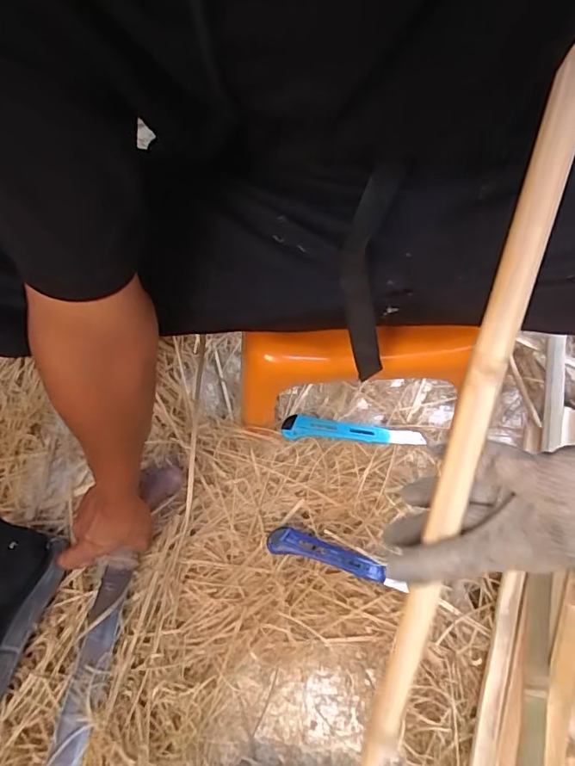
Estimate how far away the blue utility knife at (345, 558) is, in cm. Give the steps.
Edges: (266, 542), (405, 583)
Real span parallel to the image plane ≈ 17.2 cm
Span in the image = √((405 − 266)² + (583 − 542)²) = 145 px
Focal length ≈ 530 px
Depth = focal length × real span / span in the image = 530 × 17.2 / 145 = 62.9 cm
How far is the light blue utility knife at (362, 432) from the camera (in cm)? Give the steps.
Edges: (280, 427), (422, 435)
Real span parallel to the image plane ≈ 18.6 cm
Span in the image = √((422 − 280)² + (435 − 427)²) = 142 px
Depth = focal length × real span / span in the image = 530 × 18.6 / 142 = 69.4 cm
